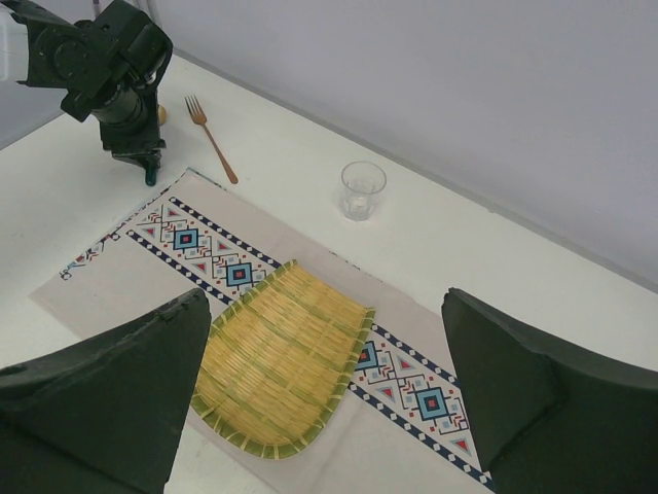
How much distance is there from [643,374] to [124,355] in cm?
10.4

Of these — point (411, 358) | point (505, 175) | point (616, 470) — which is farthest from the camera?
point (505, 175)

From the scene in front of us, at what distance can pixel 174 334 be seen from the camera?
4.49 inches

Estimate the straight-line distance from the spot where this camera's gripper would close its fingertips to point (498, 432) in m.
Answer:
0.071

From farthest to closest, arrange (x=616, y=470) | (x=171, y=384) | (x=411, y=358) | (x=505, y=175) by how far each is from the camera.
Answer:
(x=505, y=175) → (x=411, y=358) → (x=171, y=384) → (x=616, y=470)

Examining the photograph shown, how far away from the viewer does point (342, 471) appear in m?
0.416

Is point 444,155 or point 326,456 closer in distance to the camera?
point 326,456

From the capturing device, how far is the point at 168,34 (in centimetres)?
81.6

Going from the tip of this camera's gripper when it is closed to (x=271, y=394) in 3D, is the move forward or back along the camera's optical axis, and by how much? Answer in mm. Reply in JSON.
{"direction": "forward", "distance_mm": 297}

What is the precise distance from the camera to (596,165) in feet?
1.730

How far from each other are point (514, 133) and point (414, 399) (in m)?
0.386

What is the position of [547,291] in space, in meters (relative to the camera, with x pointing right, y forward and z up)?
(0.306, 0.561, -0.059)

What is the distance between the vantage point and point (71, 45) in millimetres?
369

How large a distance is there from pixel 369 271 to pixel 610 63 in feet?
1.213

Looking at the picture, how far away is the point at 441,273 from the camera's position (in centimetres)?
56.3

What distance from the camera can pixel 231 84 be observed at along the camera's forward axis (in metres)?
0.763

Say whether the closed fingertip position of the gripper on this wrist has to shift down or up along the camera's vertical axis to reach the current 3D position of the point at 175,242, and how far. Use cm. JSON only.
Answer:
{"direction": "up", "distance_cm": 2.8}

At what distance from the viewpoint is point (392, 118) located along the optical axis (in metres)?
0.657

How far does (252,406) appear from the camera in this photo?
43.5 centimetres

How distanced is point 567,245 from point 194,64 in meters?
0.757

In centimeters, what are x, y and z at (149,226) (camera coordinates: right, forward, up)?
(-25.7, 56.6, 3.2)

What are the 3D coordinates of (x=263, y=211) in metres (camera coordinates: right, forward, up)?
(-0.100, 0.598, 0.057)

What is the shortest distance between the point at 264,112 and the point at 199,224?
27.1 cm

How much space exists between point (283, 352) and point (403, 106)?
1.367 feet

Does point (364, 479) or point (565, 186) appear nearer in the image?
point (364, 479)

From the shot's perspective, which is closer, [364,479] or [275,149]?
[364,479]

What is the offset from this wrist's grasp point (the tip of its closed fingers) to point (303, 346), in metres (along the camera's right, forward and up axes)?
(-0.030, 0.327, -0.097)
